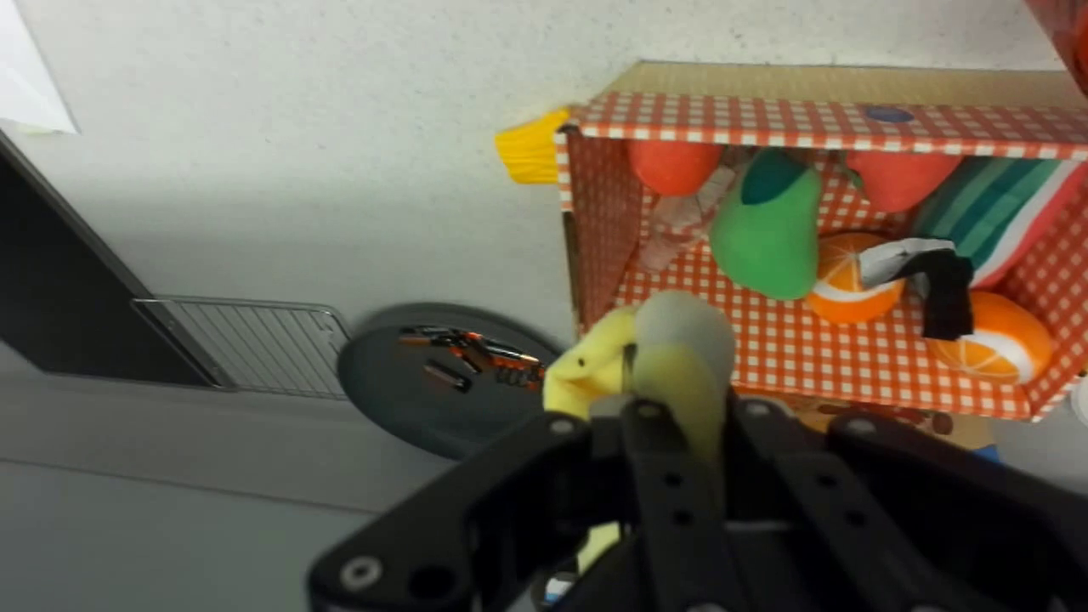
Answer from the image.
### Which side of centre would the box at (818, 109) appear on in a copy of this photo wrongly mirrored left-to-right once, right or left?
Left.

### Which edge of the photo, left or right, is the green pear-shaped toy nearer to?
Right.

